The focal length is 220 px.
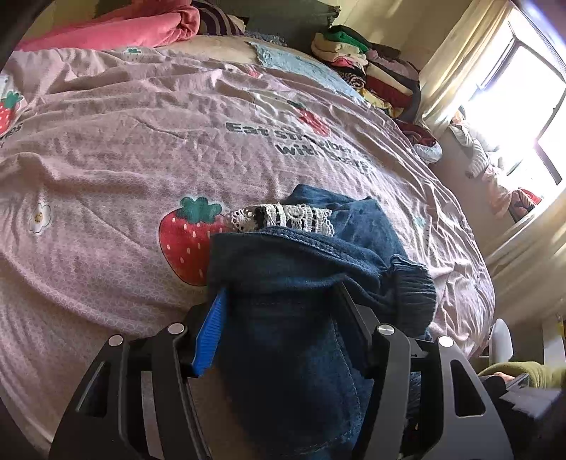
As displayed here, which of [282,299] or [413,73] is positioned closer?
[282,299]

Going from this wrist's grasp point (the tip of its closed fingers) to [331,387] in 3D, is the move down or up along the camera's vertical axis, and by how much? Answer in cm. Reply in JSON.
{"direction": "down", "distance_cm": 4.3}

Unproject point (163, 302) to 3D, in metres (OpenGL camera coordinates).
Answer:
(-0.071, -0.042, -0.112)

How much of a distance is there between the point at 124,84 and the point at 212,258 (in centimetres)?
30.2

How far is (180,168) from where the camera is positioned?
6.85 inches

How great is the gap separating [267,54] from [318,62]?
0.666m

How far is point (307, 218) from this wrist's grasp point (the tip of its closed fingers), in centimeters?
5.4

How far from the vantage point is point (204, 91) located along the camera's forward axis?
0.261 m

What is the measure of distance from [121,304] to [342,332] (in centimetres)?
12.4

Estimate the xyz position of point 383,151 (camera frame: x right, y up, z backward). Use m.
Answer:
(0.209, 0.166, -0.386)

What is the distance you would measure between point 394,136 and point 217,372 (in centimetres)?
67.5

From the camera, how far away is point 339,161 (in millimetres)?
291

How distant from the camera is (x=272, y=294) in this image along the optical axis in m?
0.110

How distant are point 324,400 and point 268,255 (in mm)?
84

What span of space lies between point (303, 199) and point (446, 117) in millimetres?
1970

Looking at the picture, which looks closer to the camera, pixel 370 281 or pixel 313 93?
pixel 370 281

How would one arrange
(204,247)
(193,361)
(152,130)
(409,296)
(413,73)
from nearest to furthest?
(193,361), (409,296), (204,247), (152,130), (413,73)

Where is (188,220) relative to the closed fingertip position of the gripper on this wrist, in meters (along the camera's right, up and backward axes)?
(-0.069, 0.044, -0.022)

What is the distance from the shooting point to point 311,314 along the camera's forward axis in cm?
10.9

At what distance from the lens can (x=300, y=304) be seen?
4.34 inches

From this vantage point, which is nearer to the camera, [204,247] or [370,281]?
[370,281]

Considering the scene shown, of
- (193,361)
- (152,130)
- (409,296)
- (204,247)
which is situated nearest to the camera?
(193,361)

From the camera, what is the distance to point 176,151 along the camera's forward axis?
0.598 feet

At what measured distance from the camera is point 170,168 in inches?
6.70

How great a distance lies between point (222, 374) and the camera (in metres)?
0.102

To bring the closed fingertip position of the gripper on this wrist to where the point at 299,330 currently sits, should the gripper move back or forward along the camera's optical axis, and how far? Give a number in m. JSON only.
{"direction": "back", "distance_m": 0.026}

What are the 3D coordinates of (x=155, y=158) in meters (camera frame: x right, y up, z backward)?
(-0.115, 0.069, -0.168)
